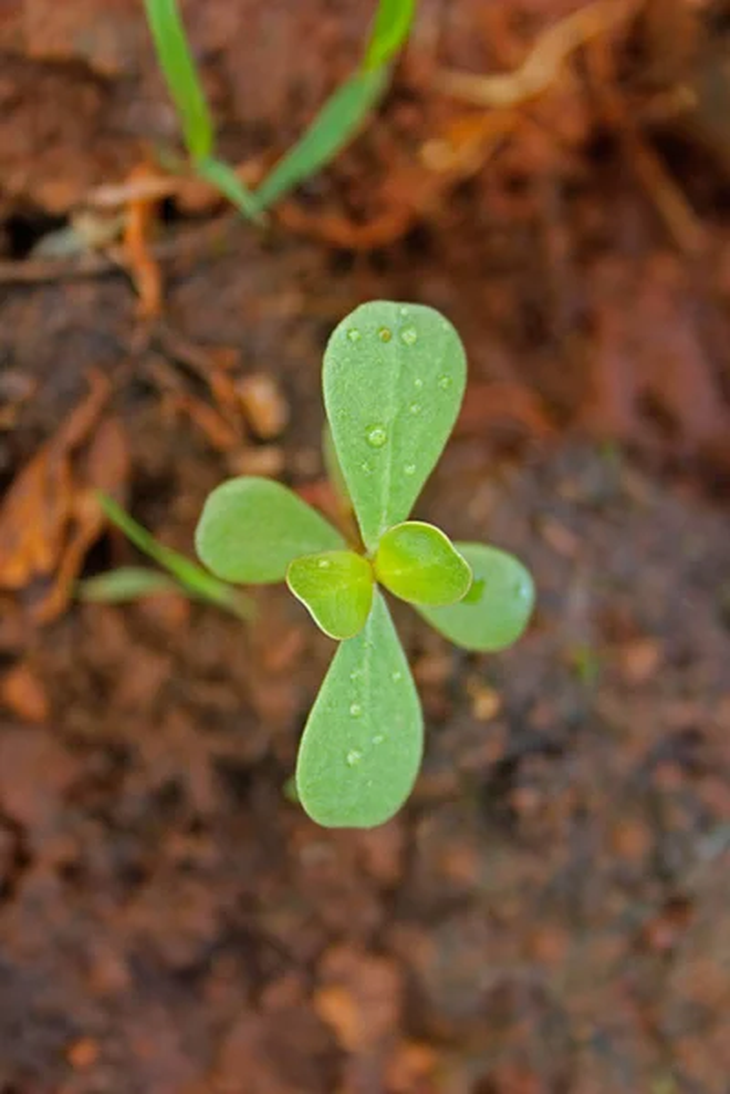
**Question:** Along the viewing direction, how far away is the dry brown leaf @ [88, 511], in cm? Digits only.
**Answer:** 12.3

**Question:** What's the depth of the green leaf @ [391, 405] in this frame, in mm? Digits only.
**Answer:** 93

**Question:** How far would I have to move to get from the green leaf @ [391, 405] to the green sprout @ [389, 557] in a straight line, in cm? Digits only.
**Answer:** 0.8

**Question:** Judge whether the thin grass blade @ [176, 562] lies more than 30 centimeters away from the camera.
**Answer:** no

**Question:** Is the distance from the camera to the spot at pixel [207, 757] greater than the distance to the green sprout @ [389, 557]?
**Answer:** yes

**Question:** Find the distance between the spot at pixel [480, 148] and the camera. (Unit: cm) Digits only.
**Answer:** 14.0

